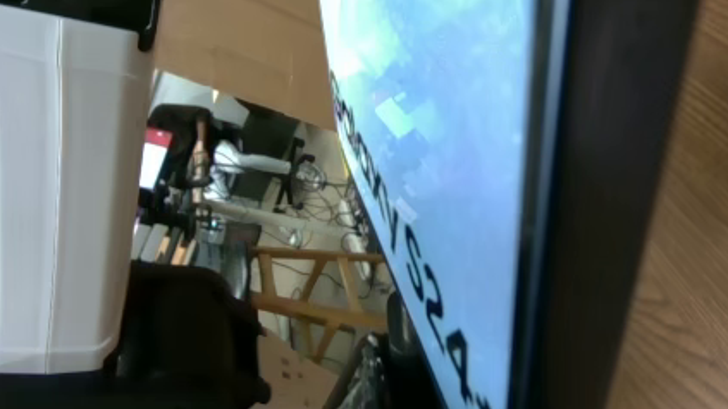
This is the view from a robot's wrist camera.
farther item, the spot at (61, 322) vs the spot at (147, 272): the spot at (147, 272)
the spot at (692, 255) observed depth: 449 millimetres
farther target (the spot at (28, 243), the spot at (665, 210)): the spot at (665, 210)
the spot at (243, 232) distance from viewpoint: 2461 millimetres
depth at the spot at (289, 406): 364 millimetres
